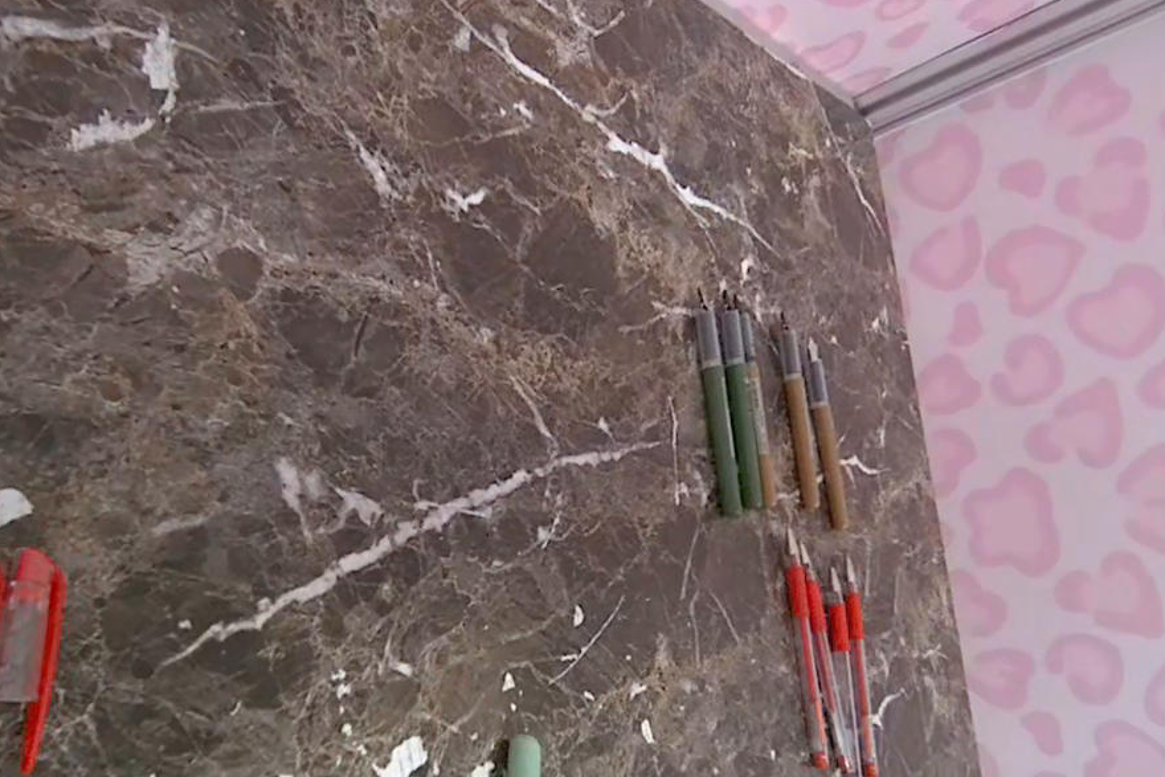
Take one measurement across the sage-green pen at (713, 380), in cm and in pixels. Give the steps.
Real size: about 11.9 cm
Edges: (703, 298), (730, 516)
Size in pixels = sqrt((730 - 703)^2 + (516 - 298)^2) = 220 px
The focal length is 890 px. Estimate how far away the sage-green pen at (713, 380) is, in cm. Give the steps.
Distance from the camera = focal length * real size / size in pixels = 890 * 11.9 / 220 = 48.1 cm
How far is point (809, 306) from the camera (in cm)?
64.0
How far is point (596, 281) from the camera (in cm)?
44.6
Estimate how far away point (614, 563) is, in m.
0.423
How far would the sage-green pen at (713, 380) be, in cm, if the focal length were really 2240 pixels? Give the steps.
Distance from the camera = focal length * real size / size in pixels = 2240 * 11.9 / 220 = 121.2 cm
